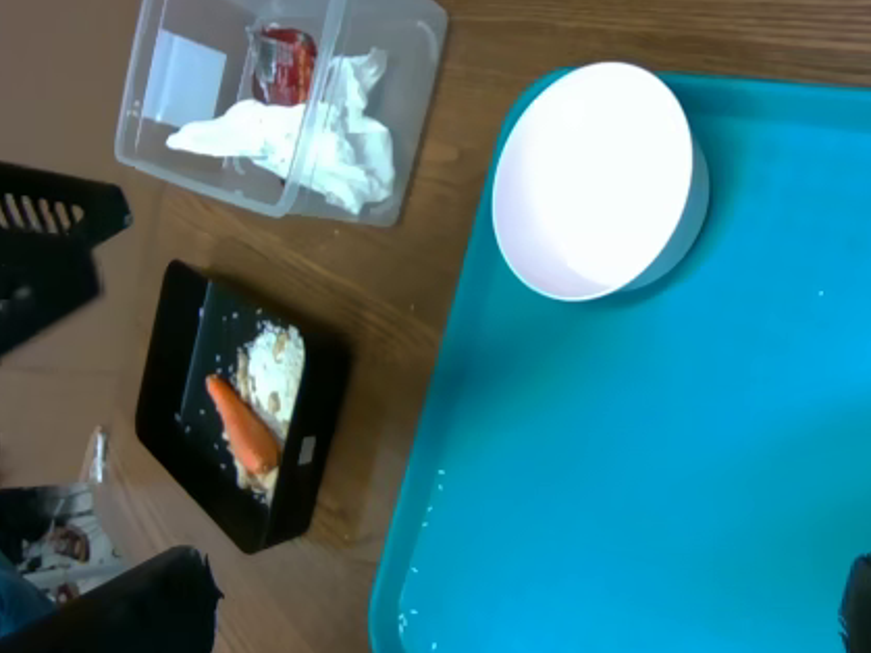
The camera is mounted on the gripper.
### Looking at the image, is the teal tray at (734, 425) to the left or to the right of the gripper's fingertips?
Right

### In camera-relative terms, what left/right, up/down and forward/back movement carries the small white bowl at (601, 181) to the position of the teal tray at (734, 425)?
6.0 centimeters right, 12.7 centimeters down, 4.1 centimeters back

